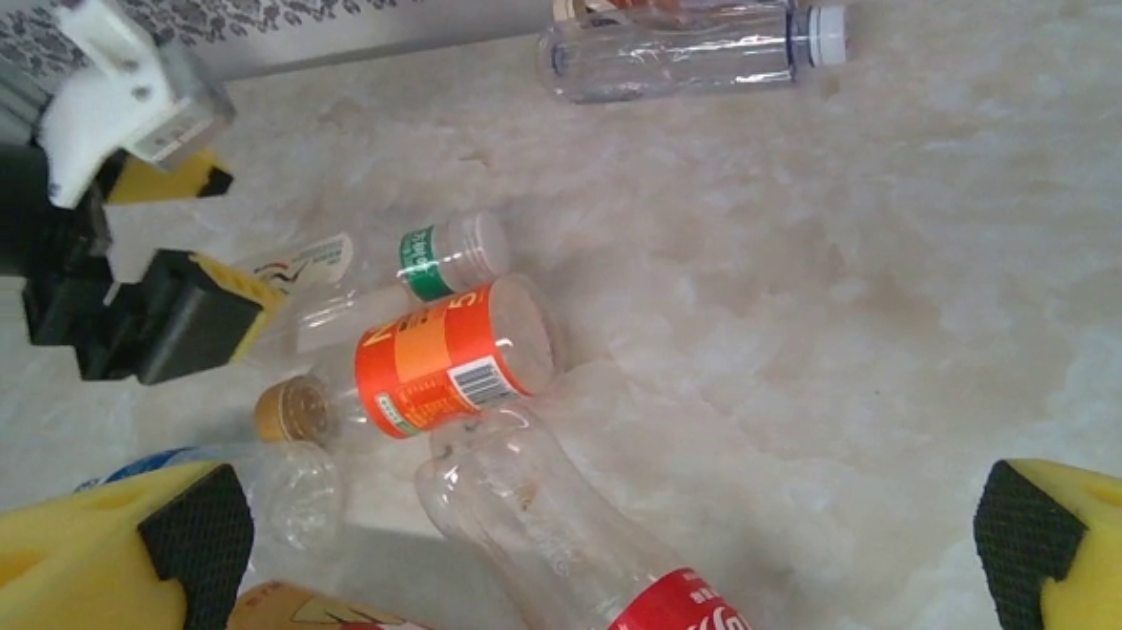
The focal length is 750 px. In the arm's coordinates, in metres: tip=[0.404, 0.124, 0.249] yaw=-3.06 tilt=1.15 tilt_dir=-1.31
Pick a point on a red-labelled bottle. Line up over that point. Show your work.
Red-labelled bottle: pixel (628, 588)
Spot straight below the gripper: below the picture
Gap right in the picture ≈ -0.061 m
Gap up in the picture ≈ 0.028 m
Picture right, in the arm's axes = (cos(yaw), sin(yaw)) = (cos(-3.06), sin(-3.06)) = (-0.997, -0.082)
Picture up, in the arm's axes = (-sin(yaw), cos(yaw)) = (0.082, -0.997)
Move = gap right × picture right + gap up × picture up = -0.061 × (-0.997, -0.082) + 0.028 × (0.082, -0.997) = (0.063, -0.023) m
New position = tip + move = (0.404, 0.124) + (0.063, -0.023) = (0.467, 0.101) m
Distance to move = √(0.063² + (-0.023)²) = 0.067 m
Lined up before moving (within 0.02 m)? 0.067 ≥ 0.02, so no
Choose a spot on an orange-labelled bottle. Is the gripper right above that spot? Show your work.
Orange-labelled bottle: pixel (430, 359)
Spot straight below the gripper: below the picture
Gap right in the picture ≈ -0.153 m
Gap up in the picture ≈ 0.130 m
Picture right, in the arm's axes = (cos(yaw), sin(yaw)) = (cos(-3.06), sin(-3.06)) = (-0.997, -0.082)
Picture up, in the arm's axes = (-sin(yaw), cos(yaw)) = (0.082, -0.997)
Move = gap right × picture right + gap up × picture up = -0.153 × (-0.997, -0.082) + 0.130 × (0.082, -0.997) = (0.163, -0.117) m
New position = tip + move = (0.404, 0.124) + (0.163, -0.117) = (0.567, 0.007) m
Distance to move = √(0.163² + (-0.117)²) = 0.201 m
Lined up (within 0.02 m)? 0.201 ≥ 0.02, so no
